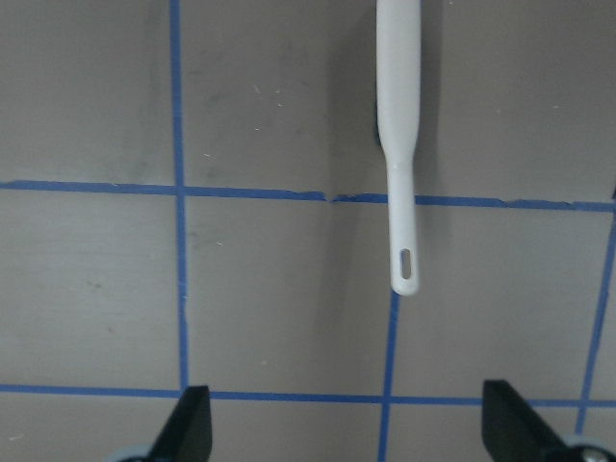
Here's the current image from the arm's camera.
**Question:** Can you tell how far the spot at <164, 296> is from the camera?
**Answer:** Approx. 49.6 centimetres

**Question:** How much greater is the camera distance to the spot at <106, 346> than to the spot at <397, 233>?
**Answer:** Approx. 10.1 centimetres

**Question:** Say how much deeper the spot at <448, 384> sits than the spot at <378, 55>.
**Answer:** Approx. 12.2 centimetres

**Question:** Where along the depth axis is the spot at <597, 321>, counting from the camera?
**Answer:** Approx. 51.1 centimetres

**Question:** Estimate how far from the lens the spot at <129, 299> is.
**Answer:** Approx. 49.5 centimetres

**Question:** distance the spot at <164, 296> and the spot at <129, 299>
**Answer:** Approx. 3.9 centimetres

